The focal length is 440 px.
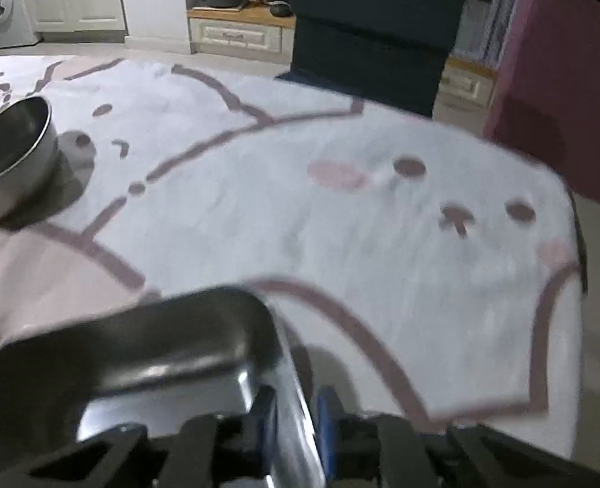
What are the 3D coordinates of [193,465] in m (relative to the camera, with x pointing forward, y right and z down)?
(0.068, -0.019, 0.038)

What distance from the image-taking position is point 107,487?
0.191ft

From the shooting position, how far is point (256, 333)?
18.6 centimetres

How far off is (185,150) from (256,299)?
0.19 meters

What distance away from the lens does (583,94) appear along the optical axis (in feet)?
4.17

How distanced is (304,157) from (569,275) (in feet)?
0.67

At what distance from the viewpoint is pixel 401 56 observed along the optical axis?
90.0 centimetres

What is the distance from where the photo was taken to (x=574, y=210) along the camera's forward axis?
299mm

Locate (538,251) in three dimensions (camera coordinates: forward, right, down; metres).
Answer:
(0.267, 0.162, 0.001)

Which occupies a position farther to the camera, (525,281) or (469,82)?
(469,82)

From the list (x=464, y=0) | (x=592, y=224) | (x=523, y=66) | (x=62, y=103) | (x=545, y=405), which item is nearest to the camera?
(x=545, y=405)

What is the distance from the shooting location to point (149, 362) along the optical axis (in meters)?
0.19

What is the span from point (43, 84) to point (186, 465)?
49.5 centimetres

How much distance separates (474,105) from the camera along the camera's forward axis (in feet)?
5.81

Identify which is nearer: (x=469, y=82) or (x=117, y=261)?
(x=117, y=261)

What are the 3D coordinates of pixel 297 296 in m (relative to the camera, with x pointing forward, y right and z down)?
(0.239, -0.001, 0.029)

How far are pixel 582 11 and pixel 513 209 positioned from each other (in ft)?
4.42

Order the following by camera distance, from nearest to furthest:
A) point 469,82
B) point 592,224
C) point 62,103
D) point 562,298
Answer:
point 562,298
point 62,103
point 592,224
point 469,82

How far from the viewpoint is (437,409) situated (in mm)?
195

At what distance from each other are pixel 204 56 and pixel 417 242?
7.024ft

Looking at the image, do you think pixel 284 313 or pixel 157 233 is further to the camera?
pixel 157 233

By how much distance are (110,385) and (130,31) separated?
2.51m

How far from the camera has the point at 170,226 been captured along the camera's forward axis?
0.889ft
